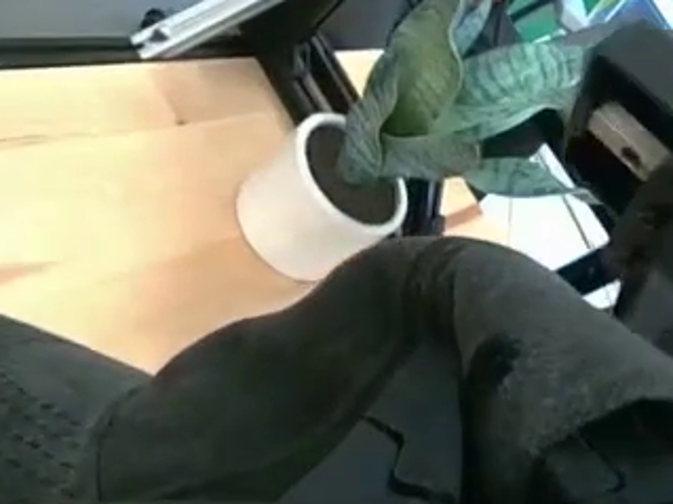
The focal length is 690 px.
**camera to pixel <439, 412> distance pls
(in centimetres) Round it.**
7 cm

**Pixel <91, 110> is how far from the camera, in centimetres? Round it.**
44 cm

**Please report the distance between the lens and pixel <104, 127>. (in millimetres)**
443 mm

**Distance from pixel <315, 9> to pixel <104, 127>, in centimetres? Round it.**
19 cm

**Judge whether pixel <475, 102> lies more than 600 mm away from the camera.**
no

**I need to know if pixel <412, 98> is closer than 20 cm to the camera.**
no

